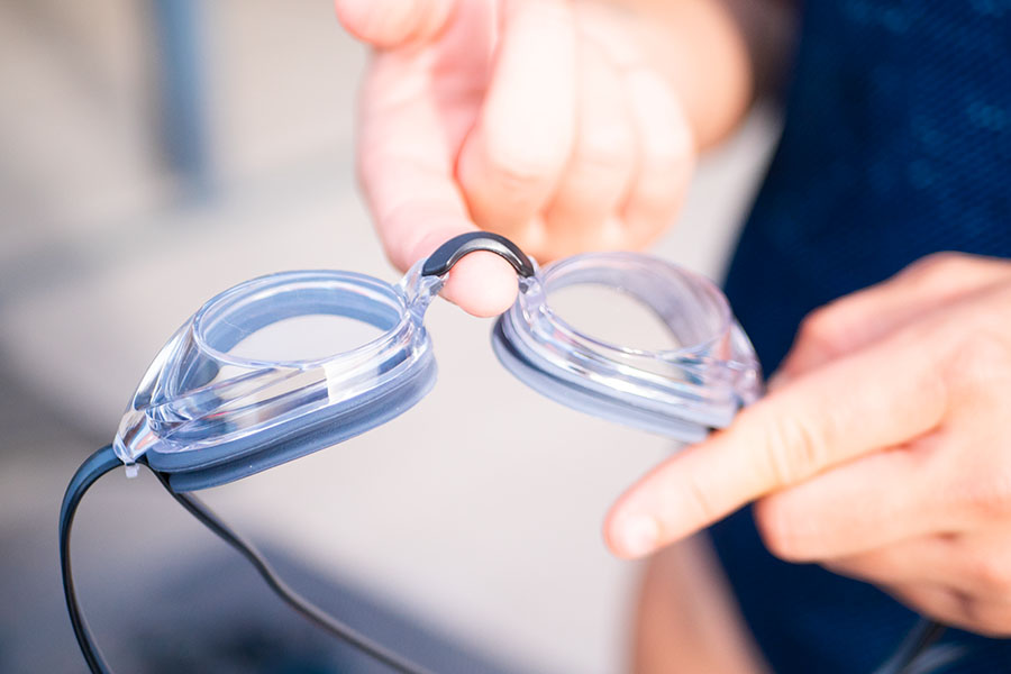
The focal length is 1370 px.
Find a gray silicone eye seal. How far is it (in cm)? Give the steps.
Position in the image: (634, 372)
Endpoints: (499, 318), (759, 379)
Apparent span = √((759 - 499)² + (379 - 318)²) = 267 px
Physical span ≈ 6.0 cm
Distance = focal length × physical span / apparent span = 1370 × 6.0 / 267 = 30.8 cm
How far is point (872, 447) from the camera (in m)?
0.311
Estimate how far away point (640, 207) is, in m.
0.356
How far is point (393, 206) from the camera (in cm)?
30.9
